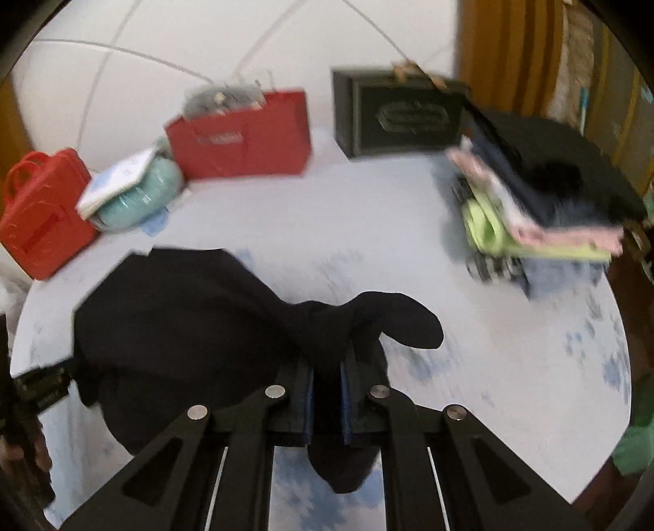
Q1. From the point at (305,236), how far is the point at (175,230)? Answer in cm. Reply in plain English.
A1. The vector from the point at (305,236) to the point at (175,230) has a length of 24.1cm.

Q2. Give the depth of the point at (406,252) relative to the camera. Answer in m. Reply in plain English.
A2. The distance from the camera to the point at (406,252) is 0.324m.

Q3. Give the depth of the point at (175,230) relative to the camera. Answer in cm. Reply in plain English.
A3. Looking through the camera, the point at (175,230) is about 38.4cm away.

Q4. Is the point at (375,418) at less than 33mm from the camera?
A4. no

